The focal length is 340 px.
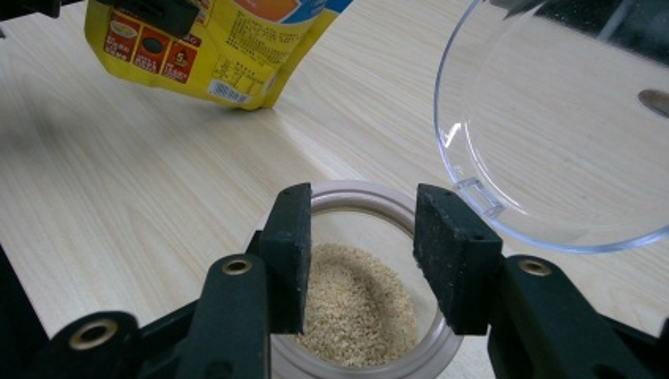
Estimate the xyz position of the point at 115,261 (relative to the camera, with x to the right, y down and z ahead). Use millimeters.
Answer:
(-134, 45, 210)

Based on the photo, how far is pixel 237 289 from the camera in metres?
0.062

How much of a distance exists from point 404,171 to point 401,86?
11.1 cm

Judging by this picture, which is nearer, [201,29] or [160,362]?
[160,362]

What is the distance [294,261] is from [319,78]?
0.957 feet

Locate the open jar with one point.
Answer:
(363, 303)

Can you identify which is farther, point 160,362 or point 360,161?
point 360,161

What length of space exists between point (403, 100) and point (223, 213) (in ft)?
0.641

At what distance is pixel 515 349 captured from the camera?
65 millimetres

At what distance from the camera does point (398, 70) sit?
0.355 metres

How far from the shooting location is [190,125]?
286mm

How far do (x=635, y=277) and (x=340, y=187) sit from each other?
0.232 m

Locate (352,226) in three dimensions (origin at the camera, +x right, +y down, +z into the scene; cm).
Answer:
(1.3, 2.5, 23.3)

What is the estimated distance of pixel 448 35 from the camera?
407mm

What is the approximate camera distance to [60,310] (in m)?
0.191

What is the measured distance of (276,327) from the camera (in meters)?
0.077

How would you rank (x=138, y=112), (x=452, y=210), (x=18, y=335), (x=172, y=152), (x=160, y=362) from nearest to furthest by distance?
(x=160, y=362) → (x=452, y=210) → (x=18, y=335) → (x=172, y=152) → (x=138, y=112)

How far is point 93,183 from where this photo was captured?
0.799 ft
